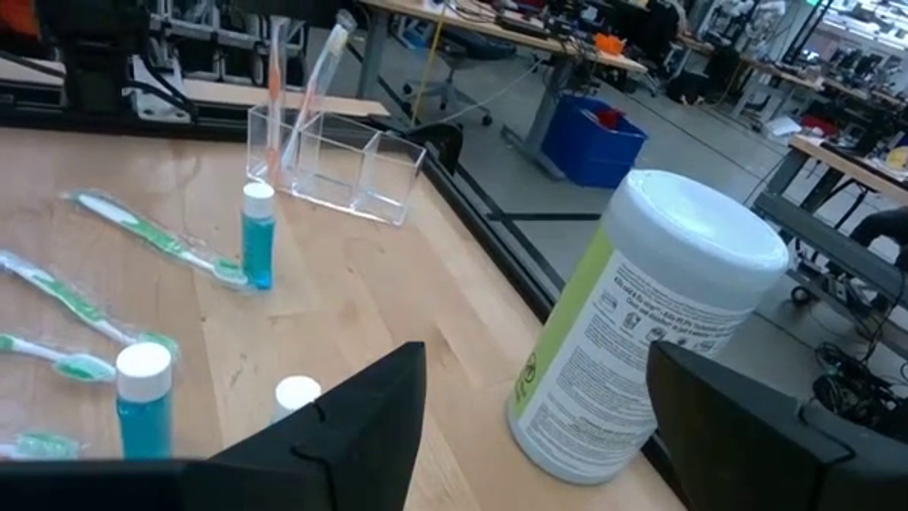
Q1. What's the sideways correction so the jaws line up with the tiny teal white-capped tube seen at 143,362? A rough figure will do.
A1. left 18 cm

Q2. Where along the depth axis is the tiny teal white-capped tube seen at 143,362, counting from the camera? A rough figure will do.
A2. 23 cm

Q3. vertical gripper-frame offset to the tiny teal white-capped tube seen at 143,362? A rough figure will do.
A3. down 7 cm

